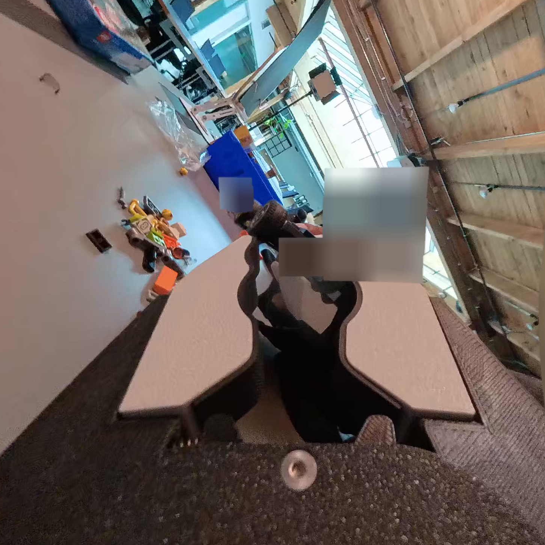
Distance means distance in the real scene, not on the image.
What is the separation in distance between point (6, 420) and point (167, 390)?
0.095 meters

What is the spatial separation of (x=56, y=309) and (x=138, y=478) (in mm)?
144

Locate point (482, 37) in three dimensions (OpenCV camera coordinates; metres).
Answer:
(2.211, -2.465, 2.855)

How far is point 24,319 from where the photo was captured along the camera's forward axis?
14.9cm

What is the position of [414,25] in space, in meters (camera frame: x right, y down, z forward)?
(1.917, -3.297, 3.737)

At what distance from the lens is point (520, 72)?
2.664m

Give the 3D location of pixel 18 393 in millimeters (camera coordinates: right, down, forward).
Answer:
(-97, 47, 131)

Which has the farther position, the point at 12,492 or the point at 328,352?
the point at 328,352

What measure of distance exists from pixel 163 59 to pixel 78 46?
16.023 feet

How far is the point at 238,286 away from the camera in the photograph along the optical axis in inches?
3.81

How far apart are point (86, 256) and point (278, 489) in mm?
199

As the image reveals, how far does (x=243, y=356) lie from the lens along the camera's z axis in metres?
0.074

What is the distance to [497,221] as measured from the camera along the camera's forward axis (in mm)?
4225

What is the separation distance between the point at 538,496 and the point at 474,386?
0.020 metres

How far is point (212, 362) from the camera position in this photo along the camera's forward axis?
0.074 metres

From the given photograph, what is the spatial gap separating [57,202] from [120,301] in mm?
75

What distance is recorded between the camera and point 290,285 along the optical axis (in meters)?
0.206

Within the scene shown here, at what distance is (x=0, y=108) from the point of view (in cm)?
20.7

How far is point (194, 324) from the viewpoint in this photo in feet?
0.277
